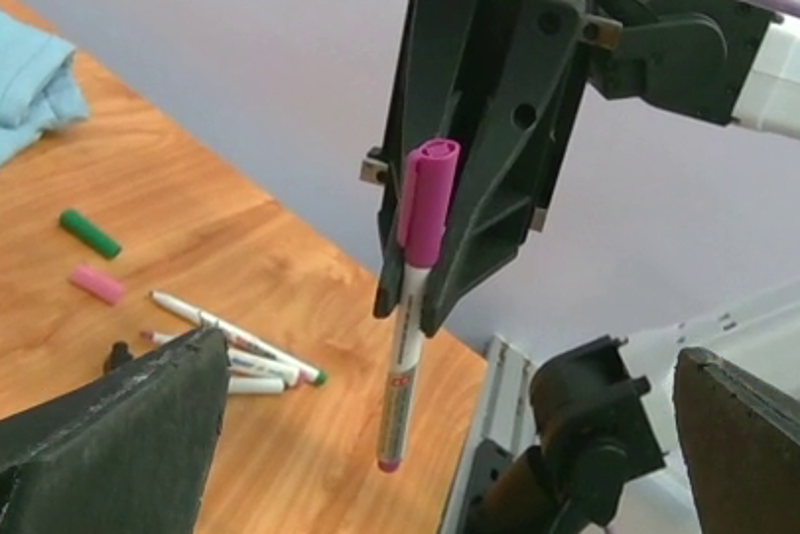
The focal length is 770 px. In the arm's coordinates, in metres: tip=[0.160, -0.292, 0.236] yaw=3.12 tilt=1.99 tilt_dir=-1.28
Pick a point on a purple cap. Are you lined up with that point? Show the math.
Purple cap: pixel (432, 162)
Going straight down, the gripper lands: below the picture
Gap right in the picture ≈ -0.016 m
Gap up in the picture ≈ 0.088 m
Picture right, in the arm's axes = (cos(yaw), sin(yaw)) = (cos(3.12), sin(3.12)) = (-1.000, 0.022)
Picture up, in the arm's axes = (-sin(yaw), cos(yaw)) = (-0.022, -1.000)
Move = gap right * picture right + gap up * picture up = -0.016 * (-1.000, 0.022) + 0.088 * (-0.022, -1.000) = (0.014, -0.088) m
Goal = tip + move = (0.160, -0.292) + (0.014, -0.088) = (0.174, -0.380) m
Length of the move = sqrt(0.014^2 + (-0.088)^2) = 0.089 m
Lined up (within 0.02 m)? 0.089 >= 0.02, so no
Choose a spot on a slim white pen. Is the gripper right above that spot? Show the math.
Slim white pen: pixel (166, 300)
Going straight down, the gripper lands: below the picture
Gap right in the picture ≈ -0.083 m
Gap up in the picture ≈ 0.319 m
Picture right, in the arm's axes = (cos(yaw), sin(yaw)) = (cos(3.12), sin(3.12)) = (-1.000, 0.022)
Picture up, in the arm's axes = (-sin(yaw), cos(yaw)) = (-0.022, -1.000)
Move = gap right * picture right + gap up * picture up = -0.083 * (-1.000, 0.022) + 0.319 * (-0.022, -1.000) = (0.076, -0.321) m
Goal = tip + move = (0.160, -0.292) + (0.076, -0.321) = (0.236, -0.613) m
Length of the move = sqrt(0.076^2 + (-0.321)^2) = 0.330 m
Lined up (within 0.02 m)? 0.330 >= 0.02, so no
